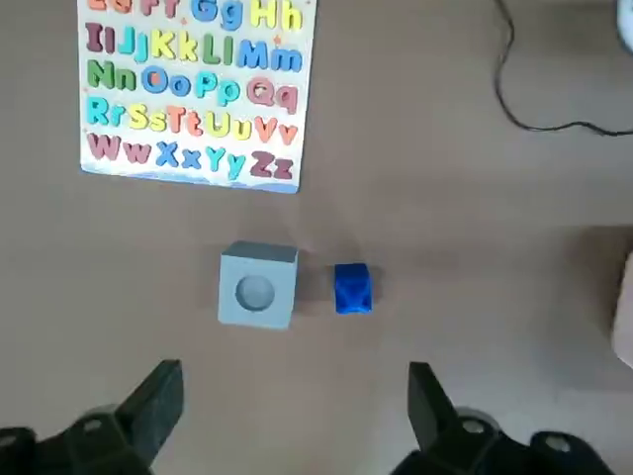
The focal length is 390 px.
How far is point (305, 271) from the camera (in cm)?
55.2
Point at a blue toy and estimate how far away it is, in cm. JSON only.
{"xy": [352, 279], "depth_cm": 49.3}
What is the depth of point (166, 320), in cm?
57.3
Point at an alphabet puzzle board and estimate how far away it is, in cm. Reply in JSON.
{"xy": [194, 84], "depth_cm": 49.5}
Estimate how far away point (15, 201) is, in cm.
53.7
